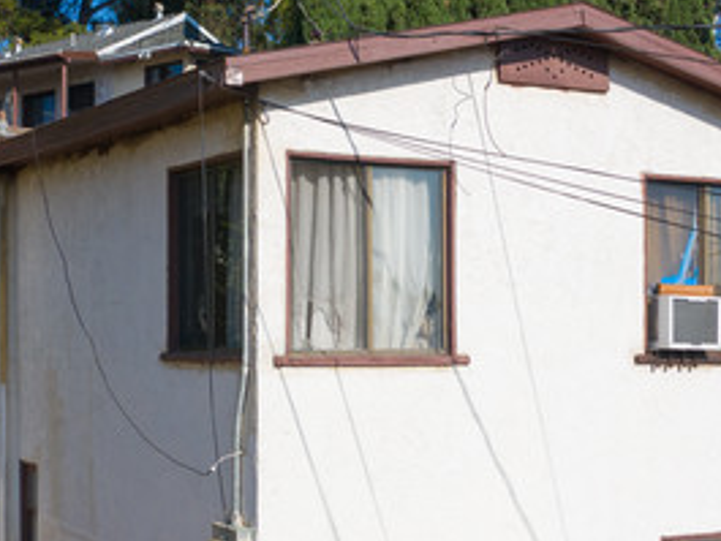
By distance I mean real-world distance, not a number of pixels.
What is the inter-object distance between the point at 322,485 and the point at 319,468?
0.38 ft

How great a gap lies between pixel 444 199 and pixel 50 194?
449cm

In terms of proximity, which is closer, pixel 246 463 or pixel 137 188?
pixel 246 463

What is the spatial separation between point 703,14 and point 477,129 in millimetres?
24268

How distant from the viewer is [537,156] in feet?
30.7

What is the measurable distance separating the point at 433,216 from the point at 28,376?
5129 millimetres

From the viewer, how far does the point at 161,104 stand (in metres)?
9.08

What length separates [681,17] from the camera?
30.5 metres

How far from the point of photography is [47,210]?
11.8m

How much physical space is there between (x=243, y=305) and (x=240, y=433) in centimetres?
92

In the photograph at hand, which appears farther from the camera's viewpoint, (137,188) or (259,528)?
(137,188)

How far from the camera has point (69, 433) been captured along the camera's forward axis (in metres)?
11.3

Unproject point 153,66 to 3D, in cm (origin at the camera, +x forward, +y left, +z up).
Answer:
(2456, 402, 396)

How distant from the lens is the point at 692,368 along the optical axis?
9.72 metres

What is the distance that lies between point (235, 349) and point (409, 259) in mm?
1420

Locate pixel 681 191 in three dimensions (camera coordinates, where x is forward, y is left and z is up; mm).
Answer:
(9957, -2642, 645)

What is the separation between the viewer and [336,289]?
28.6 feet

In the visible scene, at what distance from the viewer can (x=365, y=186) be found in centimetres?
885

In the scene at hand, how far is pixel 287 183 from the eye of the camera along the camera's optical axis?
337 inches

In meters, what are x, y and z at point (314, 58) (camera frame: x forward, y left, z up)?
(8.46, 0.30, 1.43)
